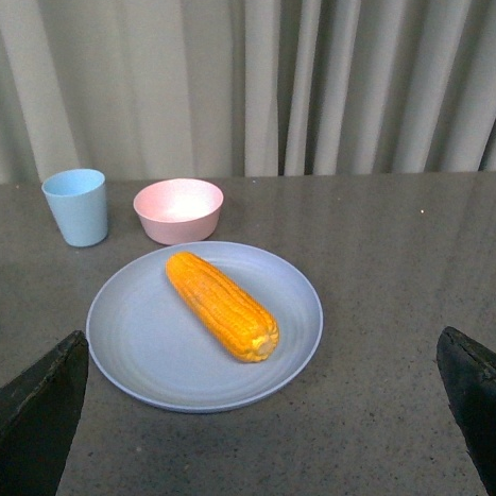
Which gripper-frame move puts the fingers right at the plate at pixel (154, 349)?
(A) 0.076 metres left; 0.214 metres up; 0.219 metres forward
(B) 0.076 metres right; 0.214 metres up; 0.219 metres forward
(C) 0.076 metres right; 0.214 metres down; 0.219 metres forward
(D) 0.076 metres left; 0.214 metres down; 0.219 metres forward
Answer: D
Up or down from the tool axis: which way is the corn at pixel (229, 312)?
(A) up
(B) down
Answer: B
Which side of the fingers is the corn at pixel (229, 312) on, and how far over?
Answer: 0.006 metres left
